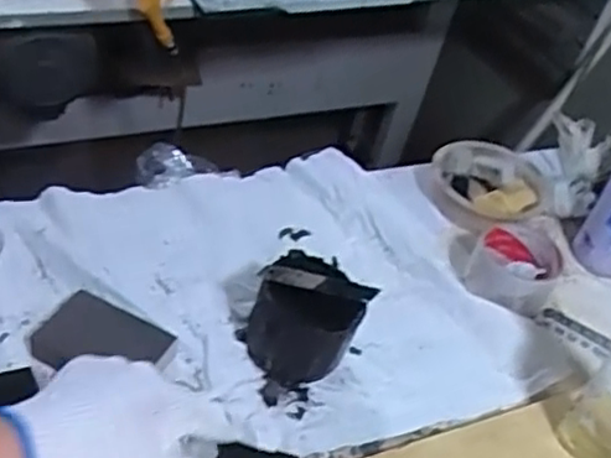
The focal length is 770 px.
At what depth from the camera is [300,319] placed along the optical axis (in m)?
0.61

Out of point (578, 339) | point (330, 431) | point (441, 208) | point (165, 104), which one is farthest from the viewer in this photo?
point (165, 104)

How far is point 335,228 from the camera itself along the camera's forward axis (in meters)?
0.82

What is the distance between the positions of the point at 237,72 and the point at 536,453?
4.428ft

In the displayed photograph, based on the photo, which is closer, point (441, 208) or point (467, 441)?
point (467, 441)

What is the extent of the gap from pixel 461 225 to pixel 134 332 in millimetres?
407

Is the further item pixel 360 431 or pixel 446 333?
pixel 446 333

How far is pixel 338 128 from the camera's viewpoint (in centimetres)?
222.0

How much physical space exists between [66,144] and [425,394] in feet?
4.34

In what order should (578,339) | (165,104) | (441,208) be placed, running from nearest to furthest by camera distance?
(578,339), (441,208), (165,104)

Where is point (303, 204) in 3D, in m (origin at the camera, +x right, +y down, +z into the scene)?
(-0.004, -0.025, 0.822)

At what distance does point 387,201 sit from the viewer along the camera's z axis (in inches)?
33.70

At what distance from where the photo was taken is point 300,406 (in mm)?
636

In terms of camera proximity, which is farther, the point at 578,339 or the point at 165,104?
the point at 165,104

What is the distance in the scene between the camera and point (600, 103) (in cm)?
162.9

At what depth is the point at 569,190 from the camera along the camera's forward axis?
89.1cm

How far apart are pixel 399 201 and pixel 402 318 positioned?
174 millimetres

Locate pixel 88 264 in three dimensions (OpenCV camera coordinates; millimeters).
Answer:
(-203, 33, 706)

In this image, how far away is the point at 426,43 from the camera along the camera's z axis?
2.09m

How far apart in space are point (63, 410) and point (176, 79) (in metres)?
1.34

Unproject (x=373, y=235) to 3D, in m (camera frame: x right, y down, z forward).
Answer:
(0.070, 0.008, 0.824)

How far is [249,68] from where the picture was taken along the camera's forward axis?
183.7cm

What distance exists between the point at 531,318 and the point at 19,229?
1.634 ft
